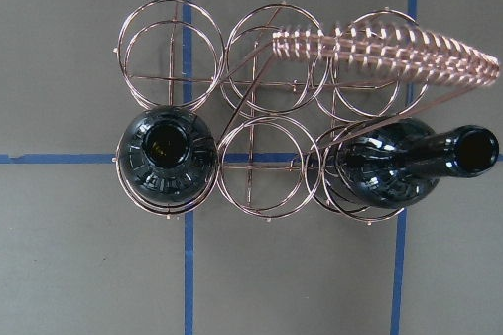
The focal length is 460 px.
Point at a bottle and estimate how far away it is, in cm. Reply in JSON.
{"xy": [168, 153], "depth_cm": 24.0}
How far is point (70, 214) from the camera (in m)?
0.496
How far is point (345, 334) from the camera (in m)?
0.531
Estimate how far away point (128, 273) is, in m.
0.508
